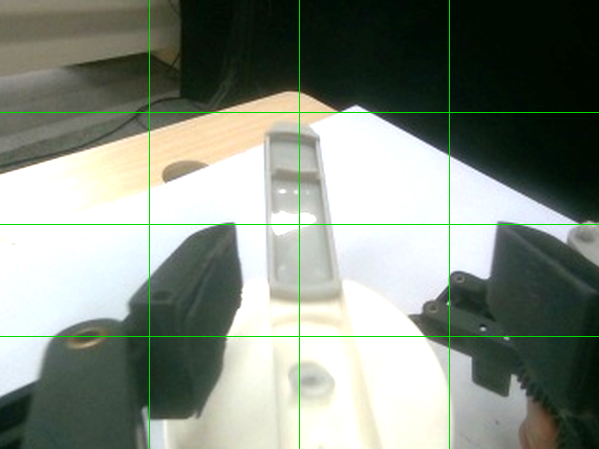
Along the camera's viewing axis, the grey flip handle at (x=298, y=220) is 15.5 cm out.
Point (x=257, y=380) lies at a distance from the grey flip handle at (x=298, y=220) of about 6.4 cm.
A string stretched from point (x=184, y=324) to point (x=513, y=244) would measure 6.9 cm.
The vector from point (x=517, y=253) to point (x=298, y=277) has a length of 7.4 cm.
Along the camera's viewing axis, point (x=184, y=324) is 6.9 cm out.
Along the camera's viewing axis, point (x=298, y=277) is 14.1 cm out.
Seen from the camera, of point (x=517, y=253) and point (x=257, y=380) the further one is point (x=257, y=380).
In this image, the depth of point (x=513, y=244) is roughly 8.5 cm.
